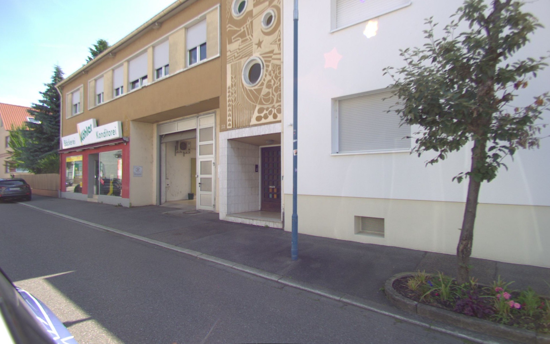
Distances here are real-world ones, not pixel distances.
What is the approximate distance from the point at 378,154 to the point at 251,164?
15.7ft

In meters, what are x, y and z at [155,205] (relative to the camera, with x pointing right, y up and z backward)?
(-5.62, -1.65, -13.90)

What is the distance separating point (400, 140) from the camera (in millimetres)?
5872

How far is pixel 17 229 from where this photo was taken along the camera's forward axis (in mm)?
8292

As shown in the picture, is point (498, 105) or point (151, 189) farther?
point (151, 189)

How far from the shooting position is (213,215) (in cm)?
1041

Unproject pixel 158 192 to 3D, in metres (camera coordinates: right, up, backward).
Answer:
(-5.41, -1.01, -13.78)

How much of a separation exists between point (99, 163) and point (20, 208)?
13.9ft

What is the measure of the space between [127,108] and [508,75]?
14045 millimetres

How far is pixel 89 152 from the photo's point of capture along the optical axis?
16.4 m

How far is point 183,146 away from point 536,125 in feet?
46.0

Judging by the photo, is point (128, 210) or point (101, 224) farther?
point (128, 210)

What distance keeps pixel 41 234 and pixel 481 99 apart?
9.81m

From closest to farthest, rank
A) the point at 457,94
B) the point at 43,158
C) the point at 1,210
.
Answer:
the point at 457,94, the point at 1,210, the point at 43,158

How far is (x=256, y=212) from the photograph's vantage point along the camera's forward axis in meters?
9.65

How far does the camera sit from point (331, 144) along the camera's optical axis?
6.53 metres

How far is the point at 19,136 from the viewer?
2684 centimetres

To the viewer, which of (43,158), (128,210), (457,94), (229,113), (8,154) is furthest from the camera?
(8,154)

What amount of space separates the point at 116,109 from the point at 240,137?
8.97 meters

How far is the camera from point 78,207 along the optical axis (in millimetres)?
13899

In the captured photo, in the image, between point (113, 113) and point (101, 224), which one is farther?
point (113, 113)

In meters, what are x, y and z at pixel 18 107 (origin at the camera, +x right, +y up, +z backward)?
(-31.58, 7.67, -35.80)

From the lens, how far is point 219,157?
10914mm
